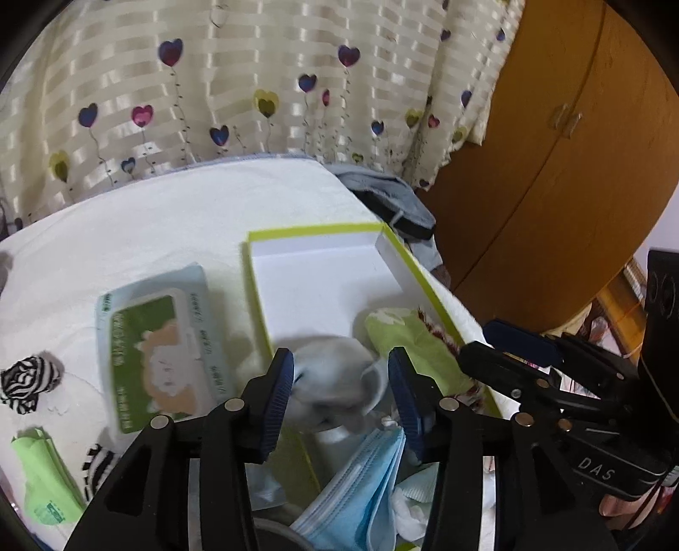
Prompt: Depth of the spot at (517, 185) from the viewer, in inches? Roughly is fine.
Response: Around 26 in

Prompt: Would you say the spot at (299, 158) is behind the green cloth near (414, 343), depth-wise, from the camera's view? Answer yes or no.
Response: Yes

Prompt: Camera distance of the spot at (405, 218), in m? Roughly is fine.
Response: Around 0.57 m

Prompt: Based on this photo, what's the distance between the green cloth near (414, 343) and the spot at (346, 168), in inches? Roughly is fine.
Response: Around 23 in

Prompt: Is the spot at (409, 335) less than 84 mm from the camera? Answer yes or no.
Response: No

